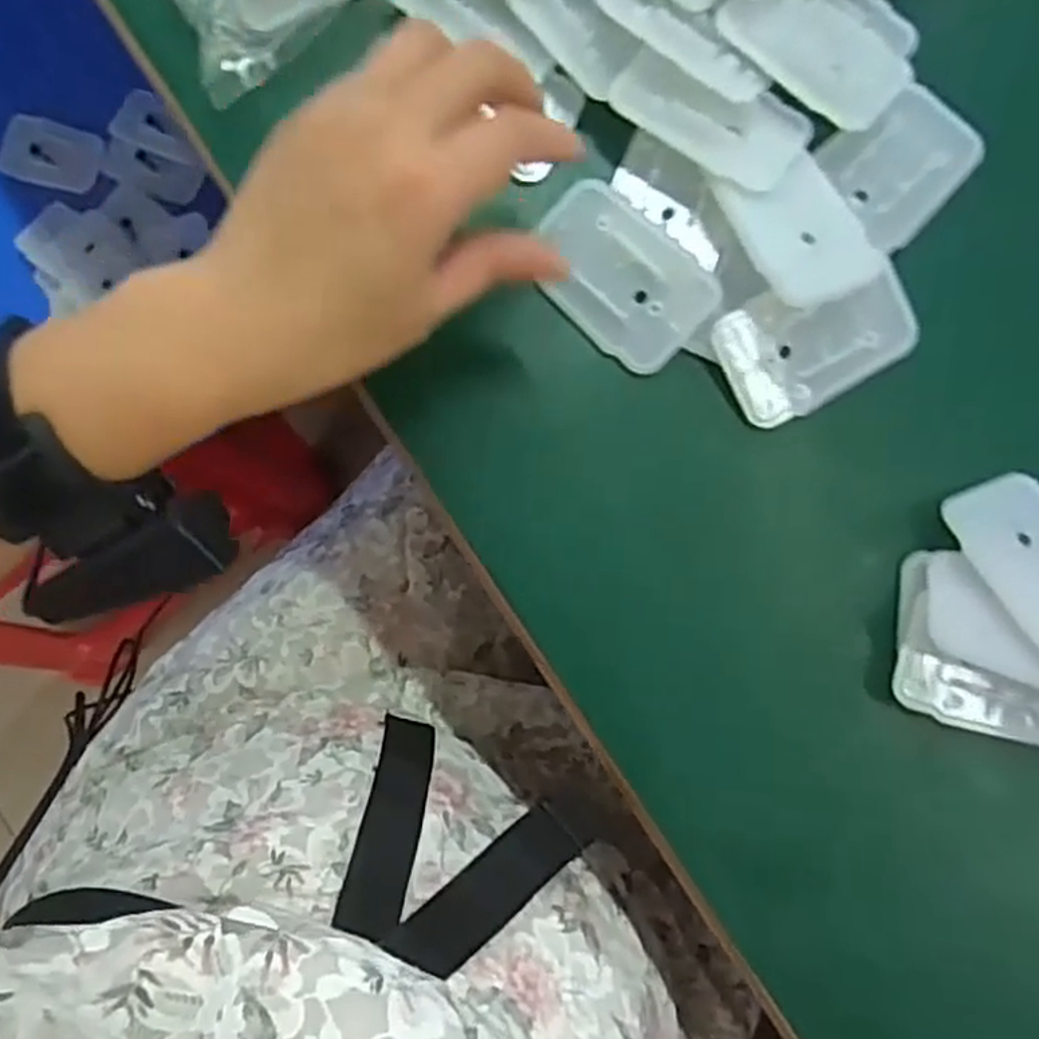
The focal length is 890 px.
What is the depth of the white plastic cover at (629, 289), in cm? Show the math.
Opposite edges: (548, 211), (687, 342)
Real span ≈ 7.1 cm
Apparent span = sqrt((687 - 548)^2 + (342 - 211)^2) = 191 px
Distance = focal length * real span / apparent span = 890 * 7.1 / 191 = 33.1 cm
